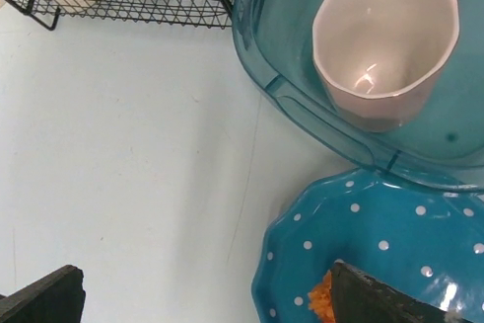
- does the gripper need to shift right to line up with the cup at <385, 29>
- Yes.
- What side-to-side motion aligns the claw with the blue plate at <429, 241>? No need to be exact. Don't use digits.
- Right seven inches.
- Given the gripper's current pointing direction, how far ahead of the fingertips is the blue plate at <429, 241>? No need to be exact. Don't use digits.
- Four inches.
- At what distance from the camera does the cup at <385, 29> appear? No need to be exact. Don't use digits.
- Twelve inches.
